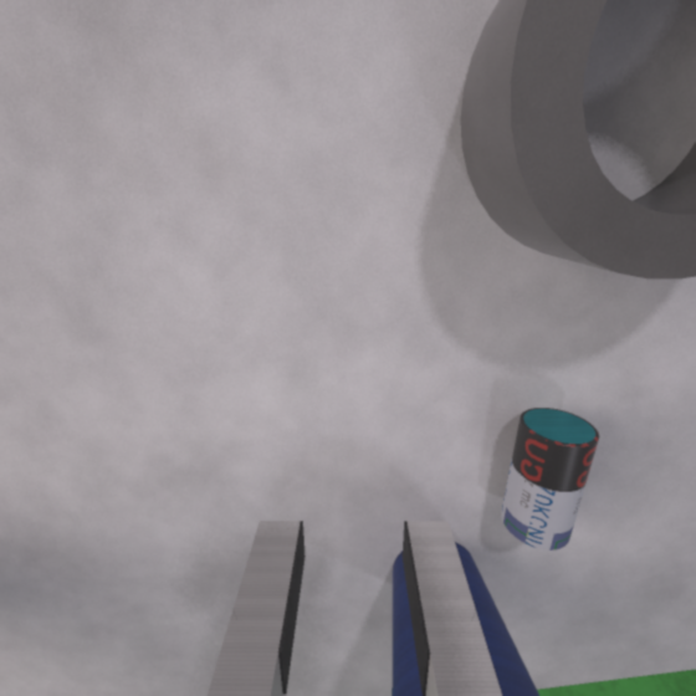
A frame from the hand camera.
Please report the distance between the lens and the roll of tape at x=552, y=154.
10.6 cm
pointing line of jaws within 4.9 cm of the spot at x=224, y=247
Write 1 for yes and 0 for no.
0
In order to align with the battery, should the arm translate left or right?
right
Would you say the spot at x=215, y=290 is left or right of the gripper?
left
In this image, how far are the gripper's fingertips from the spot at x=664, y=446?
20.4 cm
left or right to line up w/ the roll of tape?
right
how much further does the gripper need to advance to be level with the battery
7.6 cm
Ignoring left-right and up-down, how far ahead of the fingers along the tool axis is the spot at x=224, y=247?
10.3 cm
